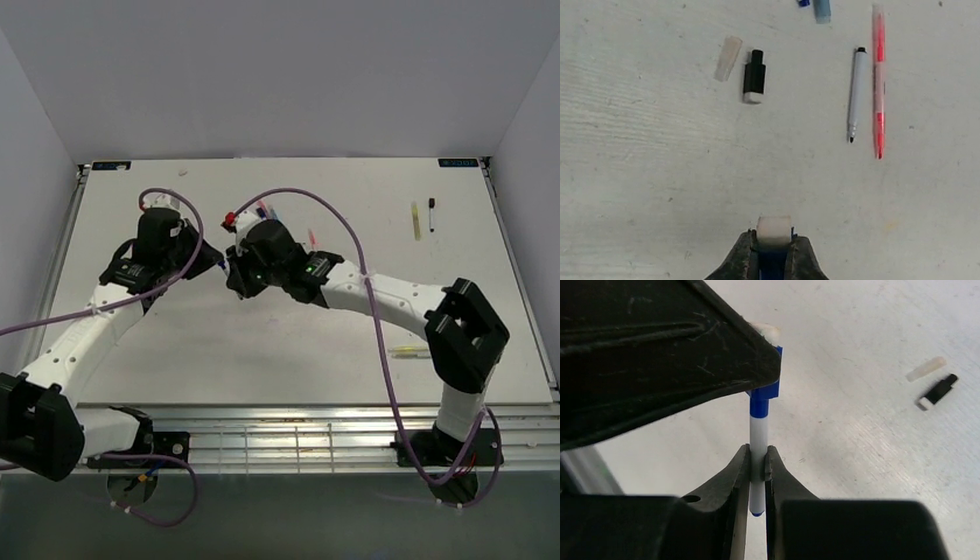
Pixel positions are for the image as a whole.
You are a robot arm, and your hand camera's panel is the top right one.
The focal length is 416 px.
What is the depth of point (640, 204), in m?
0.29
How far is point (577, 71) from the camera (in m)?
0.26
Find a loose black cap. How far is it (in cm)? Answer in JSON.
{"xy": [754, 76], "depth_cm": 31.9}
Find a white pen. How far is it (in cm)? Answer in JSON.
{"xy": [858, 89], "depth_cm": 38.6}
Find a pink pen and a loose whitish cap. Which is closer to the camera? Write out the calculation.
Pink pen: pixel (878, 78), depth ≈ 40.1 cm
Loose whitish cap: pixel (728, 57), depth ≈ 31.6 cm
Comparison: 31.6 < 40.1
Closer: loose whitish cap
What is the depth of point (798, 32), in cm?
35.1
